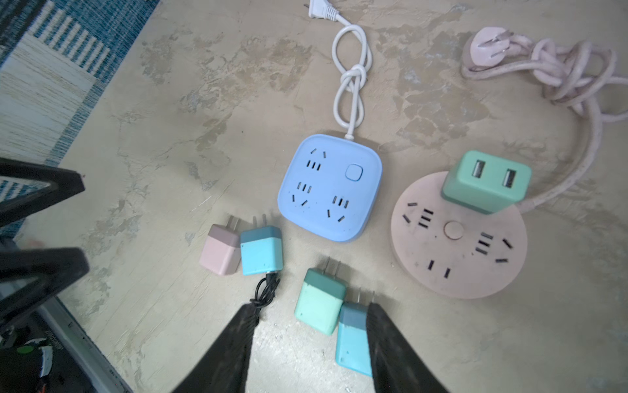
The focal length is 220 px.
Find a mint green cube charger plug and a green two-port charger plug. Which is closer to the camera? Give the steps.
Mint green cube charger plug: at (319, 303), depth ~ 20.5 cm
Green two-port charger plug: at (486, 183), depth ~ 14.9 cm
Comparison: 14.9 < 20.5
Closer to the camera: green two-port charger plug
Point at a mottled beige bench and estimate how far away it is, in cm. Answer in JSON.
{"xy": [170, 136], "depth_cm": 36.0}
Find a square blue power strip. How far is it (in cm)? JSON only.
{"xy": [329, 187], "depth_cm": 22.6}
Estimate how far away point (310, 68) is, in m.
0.312
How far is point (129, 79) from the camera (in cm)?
43.6
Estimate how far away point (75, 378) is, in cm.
28.9
